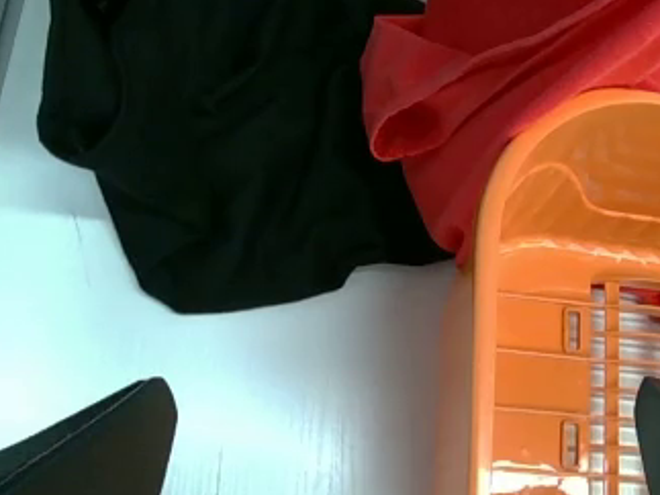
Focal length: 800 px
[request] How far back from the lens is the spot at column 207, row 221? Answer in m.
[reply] 0.447 meters
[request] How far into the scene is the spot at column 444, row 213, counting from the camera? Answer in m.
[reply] 0.409 meters
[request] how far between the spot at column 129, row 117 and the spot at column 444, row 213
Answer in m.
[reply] 0.157 meters
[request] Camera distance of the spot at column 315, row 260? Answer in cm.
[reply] 45.3 centimeters
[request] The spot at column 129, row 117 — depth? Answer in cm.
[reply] 36.7 centimeters
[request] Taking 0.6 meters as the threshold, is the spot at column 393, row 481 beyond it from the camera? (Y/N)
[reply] N
